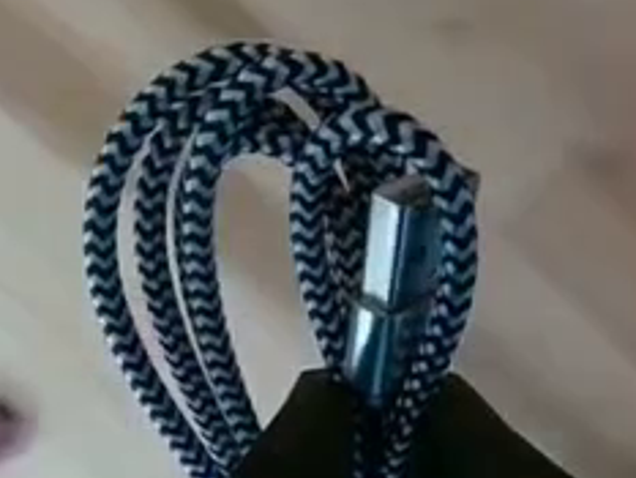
Measure the silver plug at (388, 282) to the spot at pixel (519, 83), straight line.
Answer: 0.177 m.
closest to cam between the silver plug at (388, 282) and the spot at pixel (577, 58)?
Answer: The silver plug at (388, 282).
Estimate the true distance between the spot at pixel (577, 58) and the spot at pixel (402, 222).
Answer: 0.177 m.
Can you tell how far the spot at pixel (519, 83) is from the camera?
Answer: 0.254 m.
In the actual world, the spot at pixel (80, 367) is how far from the spot at pixel (484, 200)?
Answer: 0.177 m.
